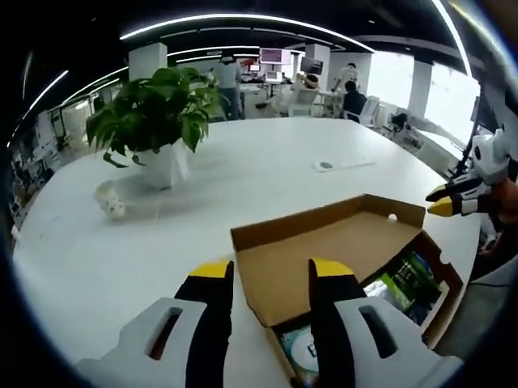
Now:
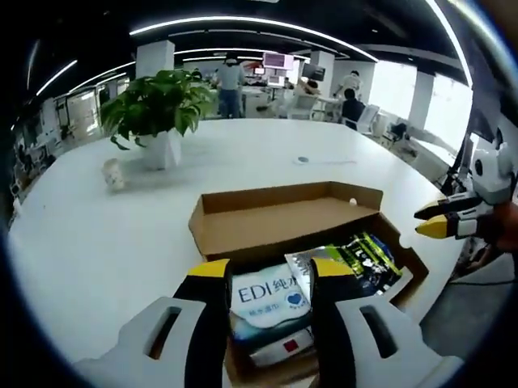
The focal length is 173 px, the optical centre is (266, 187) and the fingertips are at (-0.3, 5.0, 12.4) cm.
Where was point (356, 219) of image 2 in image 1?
[407, 244]
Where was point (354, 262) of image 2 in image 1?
[406, 287]
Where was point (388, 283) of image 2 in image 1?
[433, 301]
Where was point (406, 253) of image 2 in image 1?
[445, 268]
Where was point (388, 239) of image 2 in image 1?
[430, 256]
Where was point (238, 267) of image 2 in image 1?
[292, 322]
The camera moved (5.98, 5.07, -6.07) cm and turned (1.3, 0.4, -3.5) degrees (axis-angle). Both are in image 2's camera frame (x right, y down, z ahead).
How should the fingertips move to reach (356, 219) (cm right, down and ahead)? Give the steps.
Match in image 1: (407, 244)
Lens distortion: too large to triangulate
Estimated depth ≈ 24.3 cm
Right of the camera ≈ 14.3 cm
Down from the camera ≈ 5.0 cm
Offset = (right, down, depth) − fingertips = (14.3, 5.0, 24.3) − (-0.3, 5.0, 12.4) = (14.6, 0.0, 11.9) cm
Between the fingers? no
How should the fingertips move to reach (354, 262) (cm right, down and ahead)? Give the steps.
Match in image 1: (406, 287)
Lens distortion: too large to triangulate
Estimated depth ≈ 20.8 cm
Right of the camera ≈ 12.8 cm
Down from the camera ≈ 10.8 cm
Offset = (right, down, depth) − fingertips = (12.8, 10.8, 20.8) − (-0.3, 5.0, 12.4) = (13.1, 5.8, 8.4) cm
Between the fingers? no
